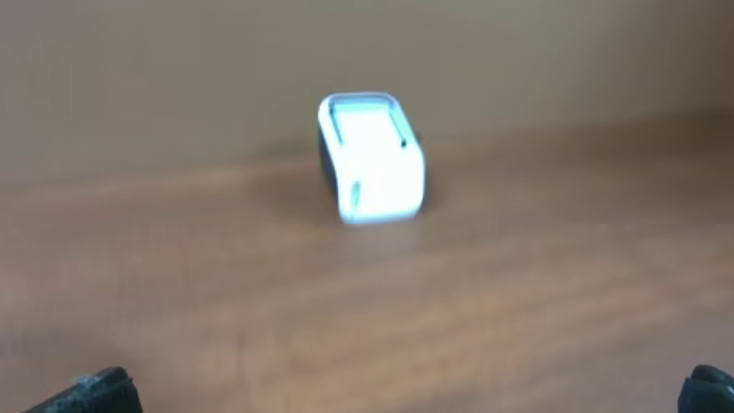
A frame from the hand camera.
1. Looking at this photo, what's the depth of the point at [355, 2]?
0.594 meters
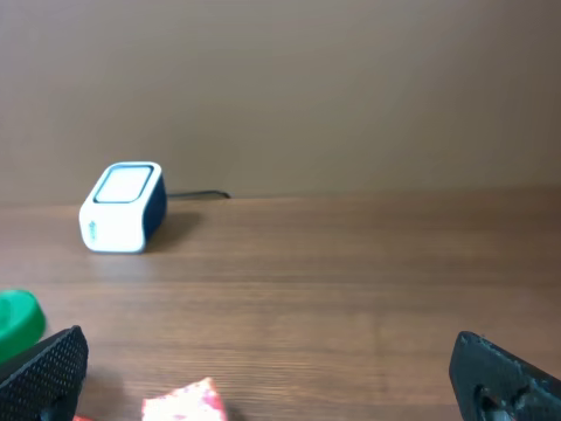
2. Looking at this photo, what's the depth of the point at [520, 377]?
0.071 meters
